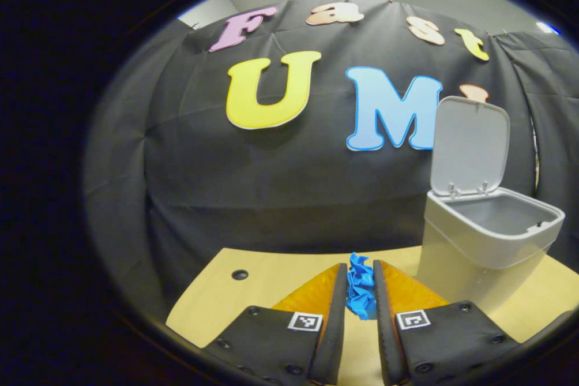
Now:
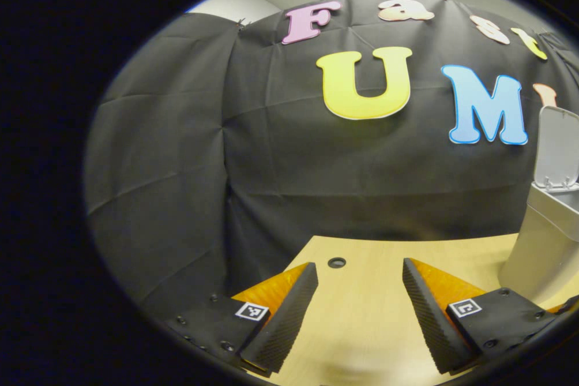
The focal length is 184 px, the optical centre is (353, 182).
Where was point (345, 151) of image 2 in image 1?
[242, 161]
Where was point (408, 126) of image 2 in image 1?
[307, 133]
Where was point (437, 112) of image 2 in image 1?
[339, 118]
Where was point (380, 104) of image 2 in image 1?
[277, 112]
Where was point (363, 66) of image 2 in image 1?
[269, 73]
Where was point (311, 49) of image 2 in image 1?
[231, 56]
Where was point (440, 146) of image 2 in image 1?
[340, 154]
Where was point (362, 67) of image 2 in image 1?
[268, 74]
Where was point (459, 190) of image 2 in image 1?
[363, 199]
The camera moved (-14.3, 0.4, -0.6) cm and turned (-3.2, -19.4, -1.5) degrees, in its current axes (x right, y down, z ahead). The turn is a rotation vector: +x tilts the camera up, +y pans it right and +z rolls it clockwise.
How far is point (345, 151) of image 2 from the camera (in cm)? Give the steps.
Match in image 1: (242, 161)
Lens distortion: too large to triangulate
Depth ≈ 62.0 cm
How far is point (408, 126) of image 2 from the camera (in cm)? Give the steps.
Match in image 1: (307, 133)
Lens distortion: too large to triangulate
Depth ≈ 56.2 cm
